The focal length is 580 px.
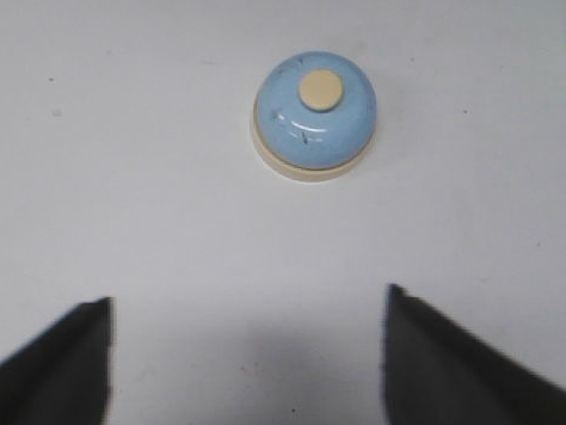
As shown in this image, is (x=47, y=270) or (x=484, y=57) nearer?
(x=47, y=270)

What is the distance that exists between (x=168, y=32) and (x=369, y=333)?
0.191m

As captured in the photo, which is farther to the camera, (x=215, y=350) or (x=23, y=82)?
(x=23, y=82)

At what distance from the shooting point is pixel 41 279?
28.0 centimetres

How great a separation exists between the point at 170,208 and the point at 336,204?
84mm

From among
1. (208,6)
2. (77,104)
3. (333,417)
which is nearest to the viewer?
(333,417)

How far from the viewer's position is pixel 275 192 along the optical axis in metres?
0.300

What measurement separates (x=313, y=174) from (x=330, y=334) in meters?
0.078

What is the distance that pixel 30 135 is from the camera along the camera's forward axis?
0.297 meters

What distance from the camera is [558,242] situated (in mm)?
301

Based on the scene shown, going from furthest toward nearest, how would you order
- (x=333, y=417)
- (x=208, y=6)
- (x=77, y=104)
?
(x=208, y=6), (x=77, y=104), (x=333, y=417)

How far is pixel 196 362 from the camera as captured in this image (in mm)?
276

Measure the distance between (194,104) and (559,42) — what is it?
0.201 m

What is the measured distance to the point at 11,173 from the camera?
29.1 centimetres

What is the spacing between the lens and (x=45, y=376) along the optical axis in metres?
0.085

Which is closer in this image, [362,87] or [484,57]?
[362,87]

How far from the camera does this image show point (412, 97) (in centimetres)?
31.7

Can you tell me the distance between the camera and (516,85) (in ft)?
1.055

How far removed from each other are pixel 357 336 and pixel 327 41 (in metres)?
0.158

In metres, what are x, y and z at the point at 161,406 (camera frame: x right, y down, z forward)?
(-0.056, 0.089, 0.270)

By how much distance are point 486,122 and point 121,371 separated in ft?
0.733

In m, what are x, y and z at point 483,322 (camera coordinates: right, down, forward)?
(0.095, 0.053, 0.289)

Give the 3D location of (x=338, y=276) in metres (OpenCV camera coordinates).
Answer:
(0.027, 0.031, 0.291)
